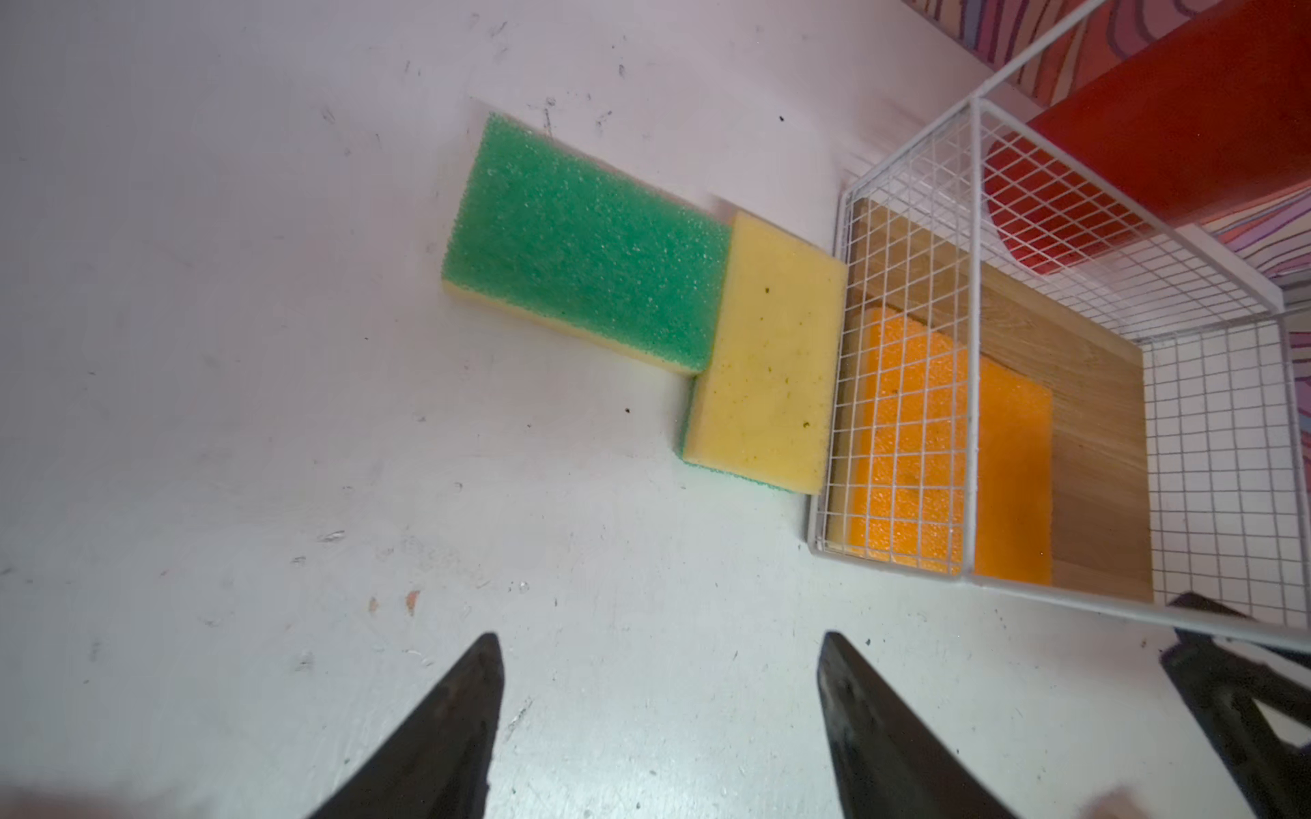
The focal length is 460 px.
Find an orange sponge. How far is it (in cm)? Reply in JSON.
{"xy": [903, 499], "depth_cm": 21.8}
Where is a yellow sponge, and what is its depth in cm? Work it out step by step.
Position in the image: (762, 394)
Edges: (750, 478), (797, 239)
Size in pixels = √((797 - 750)² + (478 - 239)²) = 244 px
Real size ≈ 11.6 cm
Depth = focal length · real size / size in pixels = 460 · 11.6 / 244 = 21.9 cm
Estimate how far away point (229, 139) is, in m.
0.167
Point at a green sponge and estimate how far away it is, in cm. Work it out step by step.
Position in the image: (575, 248)
Edges: (463, 198), (720, 291)
Size in pixels = √((720 - 463)² + (291 - 198)²) = 273 px
Real size ≈ 11.3 cm
Depth = focal length · real size / size in pixels = 460 · 11.3 / 273 = 19.0 cm
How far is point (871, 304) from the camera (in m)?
0.253
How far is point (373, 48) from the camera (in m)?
0.190
